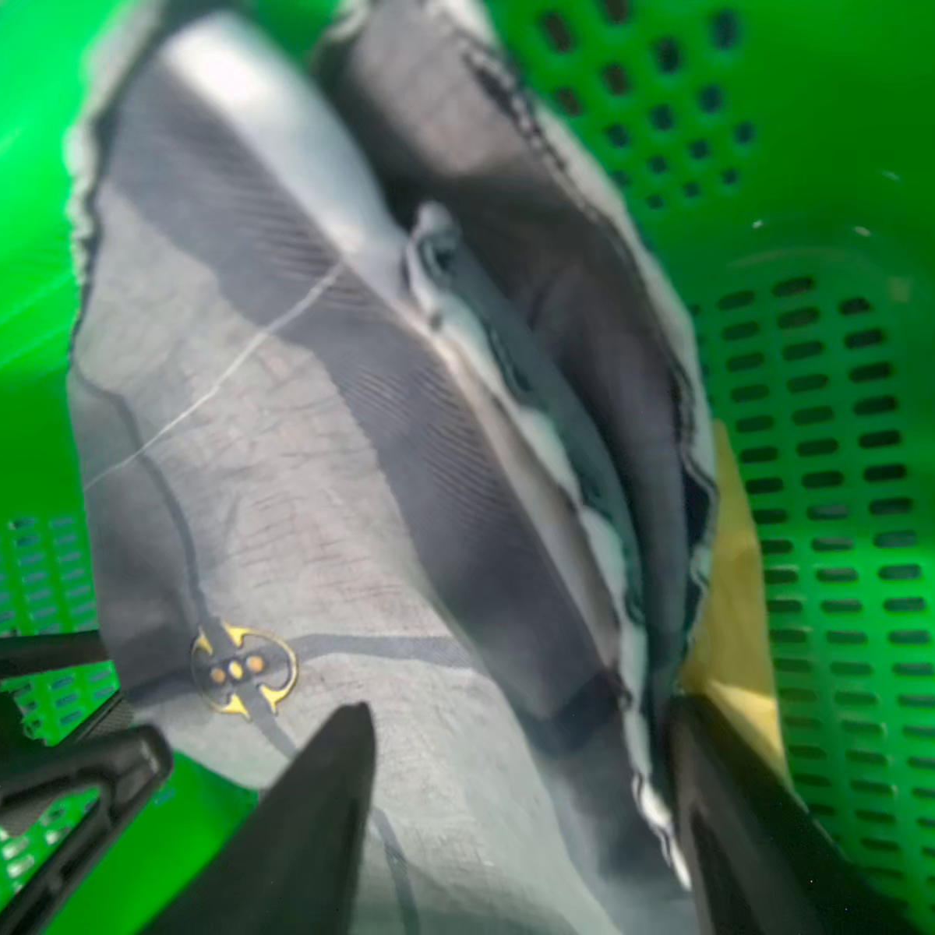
What planar nudge makes the fingers point straight at the pillowcase at (x=287, y=485), in inches?
Answer: The alignment correction needed for the pillowcase at (x=287, y=485) in the end effector's frame is 1.9 inches left and 1.2 inches up.
How far is it, along the gripper's heading, from the fingertips to the pillowcase at (x=287, y=485), in inches?
Answer: Moving straight along its axis, the tool tip reaches the level of the pillowcase at (x=287, y=485) after 1.4 inches.
